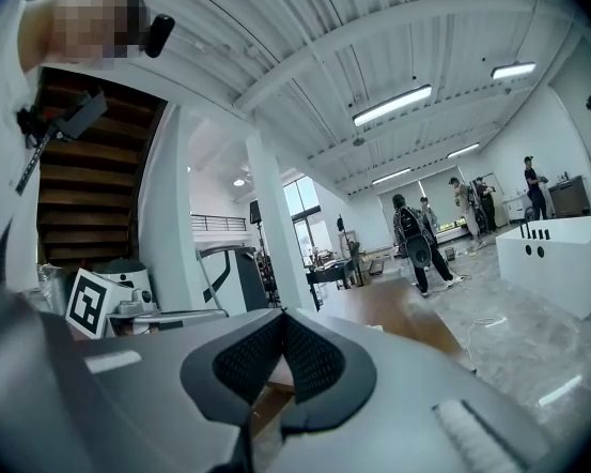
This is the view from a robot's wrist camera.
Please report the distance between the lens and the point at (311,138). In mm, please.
About 2526 mm.
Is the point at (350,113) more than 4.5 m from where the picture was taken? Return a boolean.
False
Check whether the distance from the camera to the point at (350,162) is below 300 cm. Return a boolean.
False
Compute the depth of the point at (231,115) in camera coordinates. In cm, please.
About 137.0 cm.
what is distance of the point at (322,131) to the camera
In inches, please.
About 93.9 in.
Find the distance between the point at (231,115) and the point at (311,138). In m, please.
About 1.553 m.
